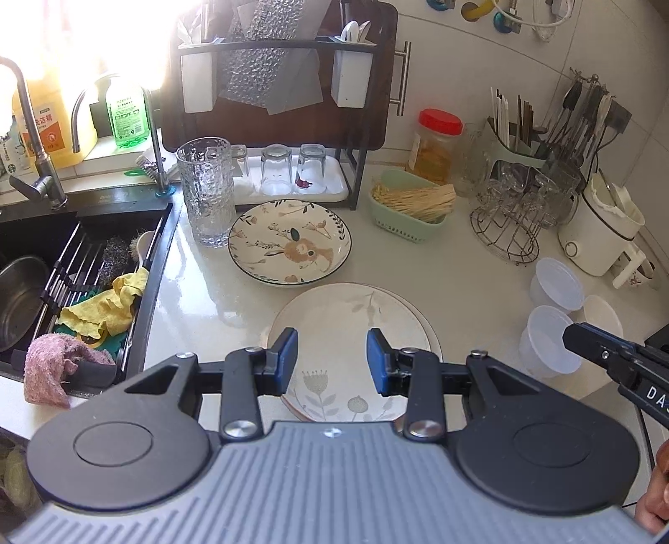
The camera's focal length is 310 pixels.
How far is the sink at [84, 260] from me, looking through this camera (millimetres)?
Roughly 510 mm.
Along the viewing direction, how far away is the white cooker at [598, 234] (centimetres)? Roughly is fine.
Maybe 48 cm.
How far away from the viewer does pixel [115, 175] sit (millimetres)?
Its depth is about 583 mm.
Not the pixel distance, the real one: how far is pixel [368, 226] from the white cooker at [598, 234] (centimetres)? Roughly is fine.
Approximately 50 cm.
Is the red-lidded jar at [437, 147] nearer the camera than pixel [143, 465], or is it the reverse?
Pixel [143, 465] is closest.
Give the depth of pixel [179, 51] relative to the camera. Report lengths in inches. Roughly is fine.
Somewhere near 12 in.
